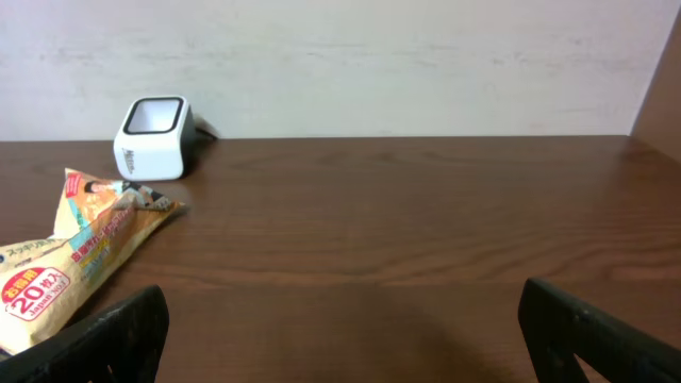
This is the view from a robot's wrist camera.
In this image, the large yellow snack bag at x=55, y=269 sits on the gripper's left.
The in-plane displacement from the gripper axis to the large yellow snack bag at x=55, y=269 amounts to 9 in left and 4 in down.
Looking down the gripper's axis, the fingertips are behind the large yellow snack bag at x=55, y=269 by 6 in.
